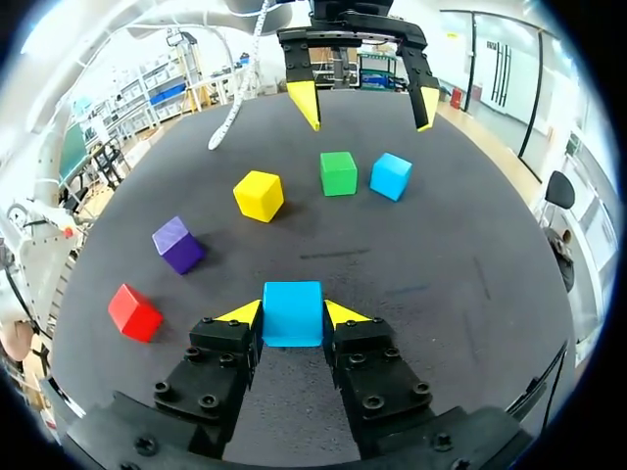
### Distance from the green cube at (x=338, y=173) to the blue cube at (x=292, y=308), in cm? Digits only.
12.4

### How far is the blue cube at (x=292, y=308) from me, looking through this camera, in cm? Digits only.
9.5

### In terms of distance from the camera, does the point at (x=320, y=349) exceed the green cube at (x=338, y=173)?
nope

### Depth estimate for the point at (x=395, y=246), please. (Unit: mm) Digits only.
151

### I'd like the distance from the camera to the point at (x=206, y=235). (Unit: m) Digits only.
0.176

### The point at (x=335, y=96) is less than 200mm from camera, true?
nope

